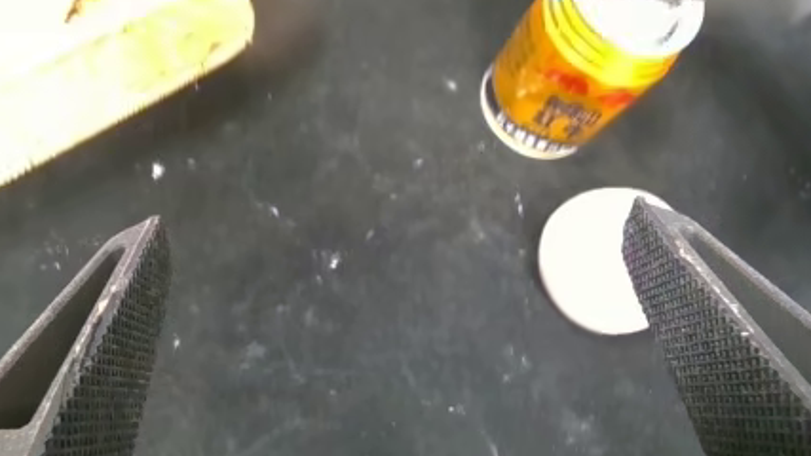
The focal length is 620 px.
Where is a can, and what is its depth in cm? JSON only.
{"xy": [597, 42], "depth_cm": 24.6}
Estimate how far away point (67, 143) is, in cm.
27.7
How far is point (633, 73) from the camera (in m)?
0.253
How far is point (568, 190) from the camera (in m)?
0.321
